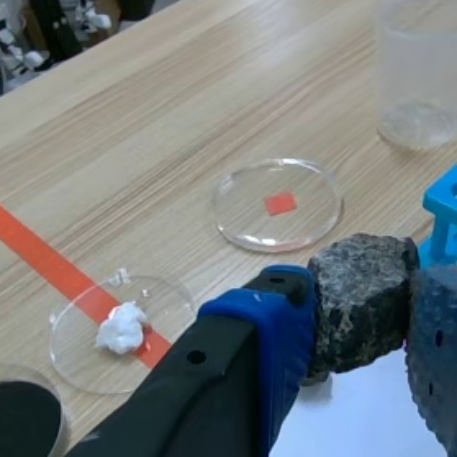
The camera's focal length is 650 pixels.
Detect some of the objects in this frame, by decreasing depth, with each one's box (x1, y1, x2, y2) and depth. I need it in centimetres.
- clear petri dish: [213, 159, 342, 252]; 46.4 cm
- clear petri dish: [49, 269, 195, 395]; 40.8 cm
- white cotton ball: [95, 301, 149, 355]; 38.4 cm

